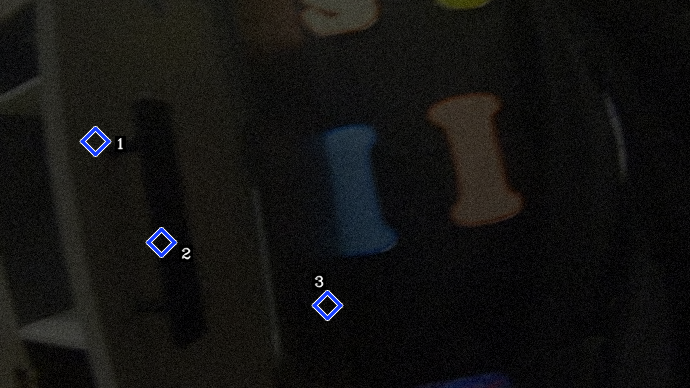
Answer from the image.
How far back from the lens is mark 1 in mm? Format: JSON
{"value_mm": 204}
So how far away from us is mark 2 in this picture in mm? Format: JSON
{"value_mm": 204}
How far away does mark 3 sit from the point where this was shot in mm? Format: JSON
{"value_mm": 575}
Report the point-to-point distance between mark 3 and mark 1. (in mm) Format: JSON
{"value_mm": 443}
